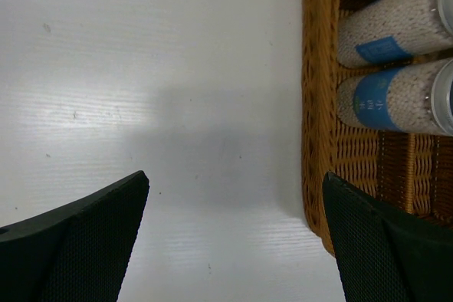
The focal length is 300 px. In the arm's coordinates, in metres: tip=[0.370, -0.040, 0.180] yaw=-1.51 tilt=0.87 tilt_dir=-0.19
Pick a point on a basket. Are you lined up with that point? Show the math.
Basket: pixel (433, 177)
Where the gripper would land if lowered vertically: (194, 149)
Gap right in the image ≈ 0.302 m
Gap up in the image ≈ -0.040 m
Image right, in the arm's axes = (cos(yaw), sin(yaw)) = (cos(-1.51), sin(-1.51)) = (0.061, -0.998)
Image up, in the arm's axes = (-sin(yaw), cos(yaw)) = (0.998, 0.061)
Move = gap right × image right + gap up × image up = 0.302 × (0.061, -0.998) + (-0.040) × (0.998, 0.061) = (-0.021, -0.304) m
New position = tip + move = (0.370, -0.040) + (-0.021, -0.304) = (0.349, -0.344) m
Distance to move = √((-0.021)² + (-0.304)²) = 0.305 m
Lined up (within 0.02 m)? 0.305 ≥ 0.02, so no
